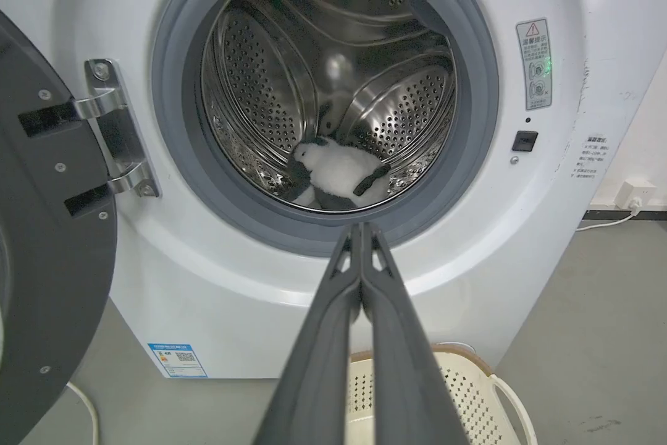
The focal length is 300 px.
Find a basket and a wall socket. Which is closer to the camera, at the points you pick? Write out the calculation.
Basket: at (471, 381), depth: about 47.1 cm
Wall socket: at (635, 189), depth: about 94.6 cm
Depths: 47.1 < 94.6
Answer: basket
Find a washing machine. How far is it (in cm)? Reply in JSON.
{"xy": [152, 99], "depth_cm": 28.2}
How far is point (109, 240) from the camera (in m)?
0.292
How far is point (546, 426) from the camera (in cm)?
51.7
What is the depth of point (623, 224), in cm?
103.5
